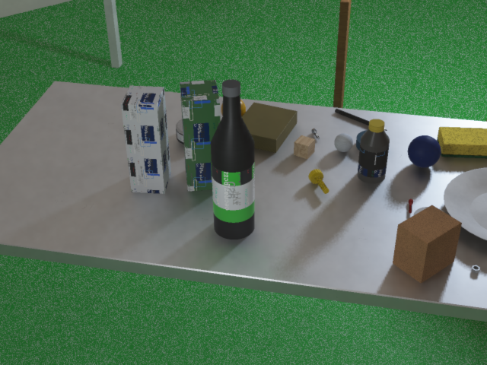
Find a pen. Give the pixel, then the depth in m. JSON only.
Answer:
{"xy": [353, 117], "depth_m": 1.717}

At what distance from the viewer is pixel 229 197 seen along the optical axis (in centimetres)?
132.9

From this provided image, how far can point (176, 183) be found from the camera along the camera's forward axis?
1.53m

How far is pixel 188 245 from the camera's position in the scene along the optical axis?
137.2cm

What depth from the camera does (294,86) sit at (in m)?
3.53

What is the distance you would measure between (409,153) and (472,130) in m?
0.18

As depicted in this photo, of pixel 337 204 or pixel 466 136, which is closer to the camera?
pixel 337 204

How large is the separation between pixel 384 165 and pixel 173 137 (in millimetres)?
470

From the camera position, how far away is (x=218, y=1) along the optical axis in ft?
14.27

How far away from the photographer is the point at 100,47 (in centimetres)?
388.2

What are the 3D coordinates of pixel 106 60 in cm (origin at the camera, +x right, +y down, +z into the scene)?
(-67.8, -60.6, 376.2)

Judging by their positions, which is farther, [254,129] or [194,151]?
[254,129]

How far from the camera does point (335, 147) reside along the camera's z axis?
1630 mm

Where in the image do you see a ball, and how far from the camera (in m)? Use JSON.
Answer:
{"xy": [424, 151], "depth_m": 1.522}

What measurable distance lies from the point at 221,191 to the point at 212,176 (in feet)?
0.10

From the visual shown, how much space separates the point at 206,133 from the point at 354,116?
17.04 inches

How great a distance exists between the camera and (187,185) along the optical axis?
1.50 metres

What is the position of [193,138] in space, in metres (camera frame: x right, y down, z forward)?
(-0.094, -0.084, 1.435)

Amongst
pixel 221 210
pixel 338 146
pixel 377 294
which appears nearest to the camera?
pixel 377 294
